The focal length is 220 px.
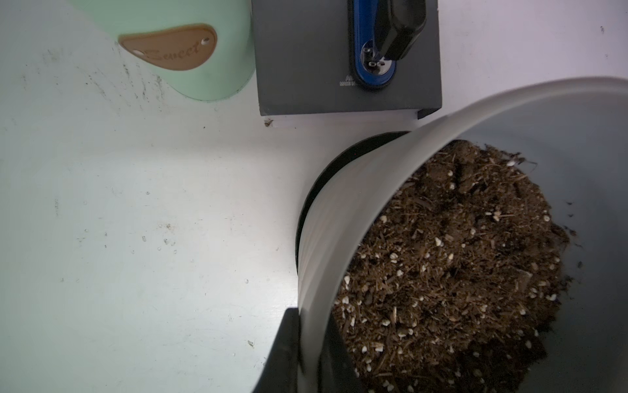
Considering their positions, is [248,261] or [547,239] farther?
[248,261]

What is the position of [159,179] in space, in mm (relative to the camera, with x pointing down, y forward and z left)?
(-14, 227, 156)

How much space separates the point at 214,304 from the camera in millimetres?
236

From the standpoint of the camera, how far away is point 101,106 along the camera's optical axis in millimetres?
220

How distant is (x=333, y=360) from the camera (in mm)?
66

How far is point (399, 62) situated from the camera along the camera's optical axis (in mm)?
203

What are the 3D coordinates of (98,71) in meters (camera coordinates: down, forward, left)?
(-0.114, 0.219, 0.212)

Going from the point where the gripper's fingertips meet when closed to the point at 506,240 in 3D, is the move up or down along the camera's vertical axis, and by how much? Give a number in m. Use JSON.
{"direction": "up", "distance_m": 0.021}

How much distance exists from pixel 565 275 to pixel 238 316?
0.276 meters

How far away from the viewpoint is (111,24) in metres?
0.120

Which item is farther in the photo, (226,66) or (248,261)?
(248,261)

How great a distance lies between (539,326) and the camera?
148 millimetres

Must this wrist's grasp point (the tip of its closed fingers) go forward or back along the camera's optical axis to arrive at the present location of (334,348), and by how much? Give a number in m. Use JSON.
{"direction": "back", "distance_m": 0.025}

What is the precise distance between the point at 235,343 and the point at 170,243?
12.3 cm

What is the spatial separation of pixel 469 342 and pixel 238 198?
222 mm

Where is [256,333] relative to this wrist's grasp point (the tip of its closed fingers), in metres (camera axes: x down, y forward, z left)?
(0.093, 0.146, 0.059)

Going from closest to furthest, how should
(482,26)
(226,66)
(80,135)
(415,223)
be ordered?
(415,223) → (226,66) → (80,135) → (482,26)

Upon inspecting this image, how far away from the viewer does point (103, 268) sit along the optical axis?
0.739ft

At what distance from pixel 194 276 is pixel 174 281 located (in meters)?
0.021

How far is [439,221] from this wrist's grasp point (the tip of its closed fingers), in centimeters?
10.4

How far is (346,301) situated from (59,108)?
31.7 centimetres

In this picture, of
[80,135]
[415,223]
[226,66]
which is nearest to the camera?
[415,223]

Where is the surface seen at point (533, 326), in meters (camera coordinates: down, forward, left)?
(0.084, 0.148, -0.151)

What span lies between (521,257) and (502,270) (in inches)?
0.61

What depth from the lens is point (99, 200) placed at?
0.731 ft

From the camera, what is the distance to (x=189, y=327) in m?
0.235

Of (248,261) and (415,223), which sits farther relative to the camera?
(248,261)
